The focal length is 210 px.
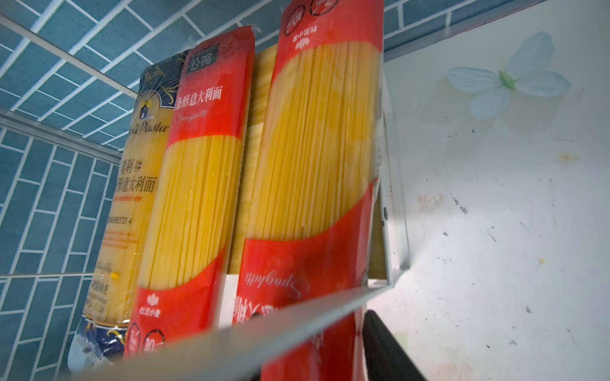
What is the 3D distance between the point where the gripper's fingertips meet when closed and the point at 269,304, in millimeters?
26

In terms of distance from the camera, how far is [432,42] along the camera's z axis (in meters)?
0.318

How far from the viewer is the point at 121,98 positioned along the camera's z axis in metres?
0.463

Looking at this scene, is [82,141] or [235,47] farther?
[82,141]

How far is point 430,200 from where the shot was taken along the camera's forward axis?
26.4cm

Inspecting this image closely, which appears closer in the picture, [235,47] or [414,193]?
[235,47]

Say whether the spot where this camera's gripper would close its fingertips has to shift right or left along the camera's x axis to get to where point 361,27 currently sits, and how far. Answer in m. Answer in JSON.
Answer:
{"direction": "right", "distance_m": 0.033}

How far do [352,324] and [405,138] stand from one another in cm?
26.8

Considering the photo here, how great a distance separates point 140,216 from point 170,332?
10.5 cm

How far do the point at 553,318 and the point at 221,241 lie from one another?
11.75 inches

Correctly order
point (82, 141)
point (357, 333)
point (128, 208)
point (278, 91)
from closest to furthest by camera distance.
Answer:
1. point (357, 333)
2. point (278, 91)
3. point (128, 208)
4. point (82, 141)

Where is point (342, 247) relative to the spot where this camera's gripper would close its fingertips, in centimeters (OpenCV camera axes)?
(1.7, -2.8, 1.3)

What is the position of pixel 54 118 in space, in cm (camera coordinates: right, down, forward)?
(-61.8, -18.2, 52.1)

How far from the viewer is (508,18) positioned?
27.7 centimetres

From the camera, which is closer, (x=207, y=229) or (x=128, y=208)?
(x=207, y=229)

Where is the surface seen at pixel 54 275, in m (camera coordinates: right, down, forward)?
(-0.647, 0.180, 0.544)

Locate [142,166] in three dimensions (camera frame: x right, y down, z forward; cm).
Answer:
(-16.0, -2.9, 20.5)

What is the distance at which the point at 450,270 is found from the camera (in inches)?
9.42

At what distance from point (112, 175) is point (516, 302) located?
959 millimetres

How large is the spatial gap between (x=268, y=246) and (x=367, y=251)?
0.053 m

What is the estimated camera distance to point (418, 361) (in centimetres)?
23.1

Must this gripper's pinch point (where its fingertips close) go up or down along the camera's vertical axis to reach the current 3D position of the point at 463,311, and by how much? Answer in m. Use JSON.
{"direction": "down", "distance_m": 0.060}

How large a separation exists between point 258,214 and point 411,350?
23.1 centimetres

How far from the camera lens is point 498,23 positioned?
0.921 ft

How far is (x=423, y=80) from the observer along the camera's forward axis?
0.305 meters

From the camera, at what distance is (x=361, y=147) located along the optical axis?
0.383ft

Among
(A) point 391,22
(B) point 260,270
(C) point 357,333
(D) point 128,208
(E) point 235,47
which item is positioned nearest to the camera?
(C) point 357,333
